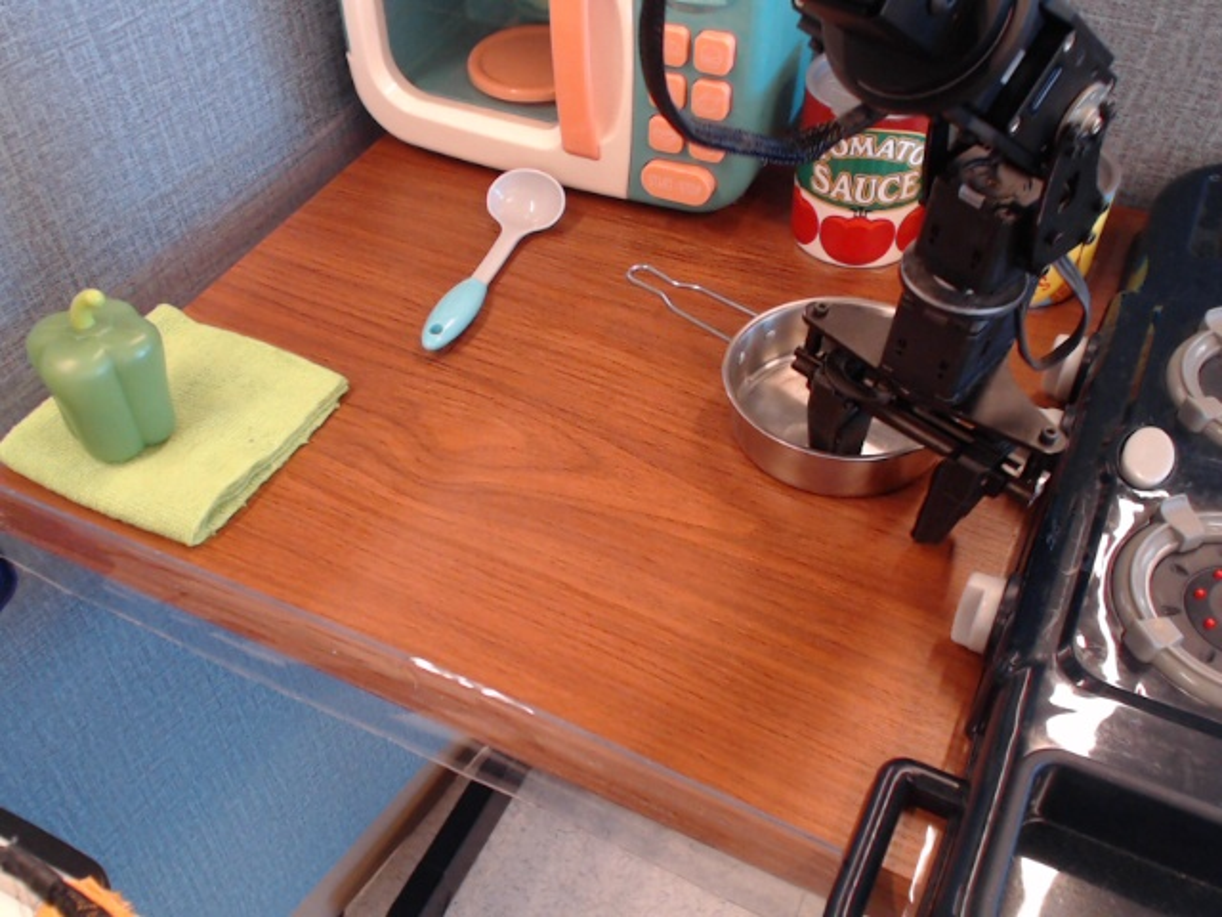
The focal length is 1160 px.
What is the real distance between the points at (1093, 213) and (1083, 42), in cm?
7.5
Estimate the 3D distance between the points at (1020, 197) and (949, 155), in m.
0.028
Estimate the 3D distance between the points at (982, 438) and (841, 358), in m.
0.058
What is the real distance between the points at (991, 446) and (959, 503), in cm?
2.5
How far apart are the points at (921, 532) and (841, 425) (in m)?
0.050
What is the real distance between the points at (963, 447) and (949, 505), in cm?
2.2
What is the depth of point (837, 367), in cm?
42.5
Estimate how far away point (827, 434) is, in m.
0.441
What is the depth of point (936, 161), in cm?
35.4
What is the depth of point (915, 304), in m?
0.367
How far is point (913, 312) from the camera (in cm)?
38.0
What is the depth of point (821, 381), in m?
0.425
